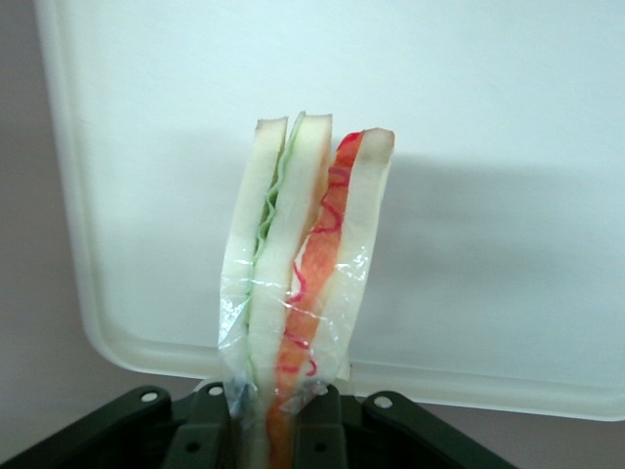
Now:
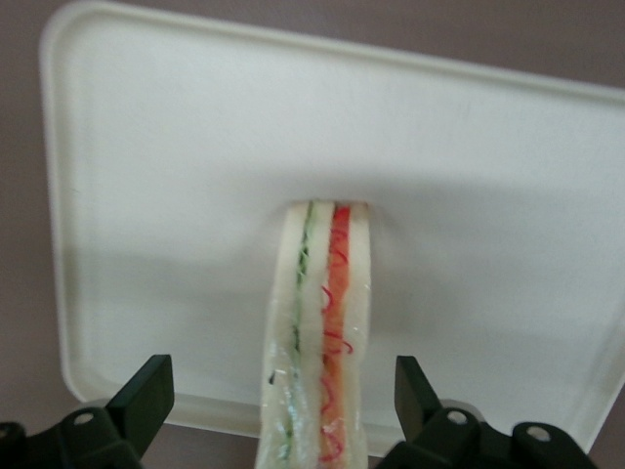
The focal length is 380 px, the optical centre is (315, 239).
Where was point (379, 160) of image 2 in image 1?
[421, 53]
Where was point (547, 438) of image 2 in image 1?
on the gripper
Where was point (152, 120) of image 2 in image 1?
[158, 27]
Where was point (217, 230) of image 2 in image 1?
[239, 154]
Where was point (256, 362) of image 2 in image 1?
hidden
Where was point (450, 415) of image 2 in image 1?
on the gripper
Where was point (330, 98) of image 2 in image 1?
out of view
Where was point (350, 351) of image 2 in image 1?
moved
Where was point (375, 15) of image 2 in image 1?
out of view
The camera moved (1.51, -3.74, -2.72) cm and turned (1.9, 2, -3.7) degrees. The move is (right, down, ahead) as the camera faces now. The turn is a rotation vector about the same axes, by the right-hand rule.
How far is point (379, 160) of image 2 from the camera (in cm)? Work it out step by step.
Match in image 1: (421, 53)
Lens distortion: small
With the camera's turn undone = (421, 53) rotated by (-1.9, -2, 3.7) degrees = (416, 77)
Disparity in y = 77 - 160 = -83 px
Pixels from centre = 77 - 239 = -162 px
Depth = (focal length · move down - pixels from centre · move ahead) / disparity = (380 · (-3.74) - (-162) · (-2.72)) / (-83) = (-1421.2 - 440.64) / (-83) = -1861.84 / (-83) = 22.4 cm
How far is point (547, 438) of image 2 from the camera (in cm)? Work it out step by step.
Match in image 1: it moves with the camera, so can't triangulate
Estimated depth ≈ 9.2 cm
